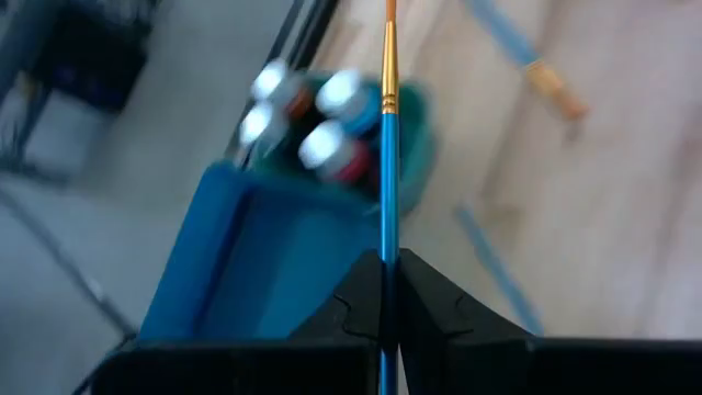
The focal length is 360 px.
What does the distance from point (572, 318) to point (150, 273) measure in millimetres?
1965

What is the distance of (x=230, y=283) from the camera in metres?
0.37

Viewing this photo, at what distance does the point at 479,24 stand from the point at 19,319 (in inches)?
121.79

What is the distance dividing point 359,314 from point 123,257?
7.433 feet

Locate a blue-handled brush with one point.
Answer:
(386,165)

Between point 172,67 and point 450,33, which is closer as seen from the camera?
point 450,33

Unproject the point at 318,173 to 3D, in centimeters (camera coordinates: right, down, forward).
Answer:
(-2.5, -1.9, 25.0)

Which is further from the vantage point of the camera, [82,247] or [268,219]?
[82,247]

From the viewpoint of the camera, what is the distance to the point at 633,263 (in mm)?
228

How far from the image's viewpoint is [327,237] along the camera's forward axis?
0.33m

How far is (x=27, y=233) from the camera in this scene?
2.48 m

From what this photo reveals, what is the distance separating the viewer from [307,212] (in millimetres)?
351

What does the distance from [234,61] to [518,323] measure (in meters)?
2.04

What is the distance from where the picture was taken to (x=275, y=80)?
28.0 centimetres

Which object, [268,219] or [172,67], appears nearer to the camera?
[268,219]

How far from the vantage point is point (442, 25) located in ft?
1.12

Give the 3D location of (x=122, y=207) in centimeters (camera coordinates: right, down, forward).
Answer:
(-135.1, 4.1, 205.5)

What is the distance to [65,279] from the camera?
2.12 meters
